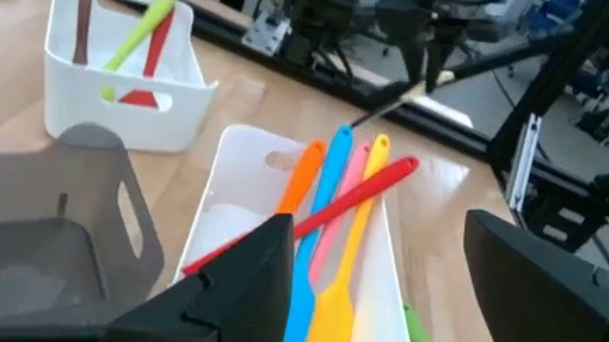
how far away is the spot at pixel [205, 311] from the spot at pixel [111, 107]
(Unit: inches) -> Looks like 14.1 in.
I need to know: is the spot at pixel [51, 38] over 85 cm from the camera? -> No.
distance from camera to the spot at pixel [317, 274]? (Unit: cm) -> About 33.1 cm.
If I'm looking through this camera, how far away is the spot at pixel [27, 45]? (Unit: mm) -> Roughly 488 mm from the viewpoint.
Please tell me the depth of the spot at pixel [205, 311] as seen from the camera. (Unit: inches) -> Depth: 2.5 in.
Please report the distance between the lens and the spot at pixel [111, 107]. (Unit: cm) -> Around 38.2 cm.
